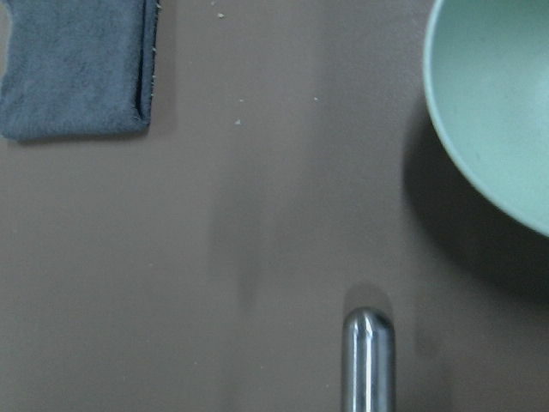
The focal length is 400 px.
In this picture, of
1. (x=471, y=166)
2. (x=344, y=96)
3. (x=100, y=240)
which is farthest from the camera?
(x=100, y=240)

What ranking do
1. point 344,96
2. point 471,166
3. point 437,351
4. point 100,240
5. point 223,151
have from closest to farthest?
point 471,166
point 437,351
point 344,96
point 223,151
point 100,240

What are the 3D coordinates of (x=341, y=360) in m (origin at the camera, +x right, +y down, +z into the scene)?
(0.033, 0.076, 0.195)

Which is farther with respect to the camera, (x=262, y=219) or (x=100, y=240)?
(x=100, y=240)

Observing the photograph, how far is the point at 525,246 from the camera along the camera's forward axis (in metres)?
0.18

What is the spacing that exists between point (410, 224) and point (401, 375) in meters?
0.07

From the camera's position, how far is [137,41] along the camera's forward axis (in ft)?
0.81

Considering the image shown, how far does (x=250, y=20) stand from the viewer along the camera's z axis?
234mm

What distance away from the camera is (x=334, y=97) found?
215 millimetres

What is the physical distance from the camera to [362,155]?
208 millimetres

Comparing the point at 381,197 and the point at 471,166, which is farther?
the point at 381,197

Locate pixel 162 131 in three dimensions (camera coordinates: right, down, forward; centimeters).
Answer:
(-7.1, -4.6, 24.8)

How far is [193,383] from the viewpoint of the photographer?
22.8cm

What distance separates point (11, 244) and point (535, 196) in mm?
320

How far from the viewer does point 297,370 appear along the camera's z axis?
21.0 centimetres

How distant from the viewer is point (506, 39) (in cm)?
17.5

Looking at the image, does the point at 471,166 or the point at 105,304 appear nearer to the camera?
the point at 471,166

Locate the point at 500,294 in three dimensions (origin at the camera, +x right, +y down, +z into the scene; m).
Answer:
(0.104, 0.041, 0.183)

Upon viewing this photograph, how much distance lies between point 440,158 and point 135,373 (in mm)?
213

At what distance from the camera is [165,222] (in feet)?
0.80

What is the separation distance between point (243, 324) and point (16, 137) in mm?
206

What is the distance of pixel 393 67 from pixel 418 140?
4.1 cm

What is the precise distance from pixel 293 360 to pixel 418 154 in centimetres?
12.5
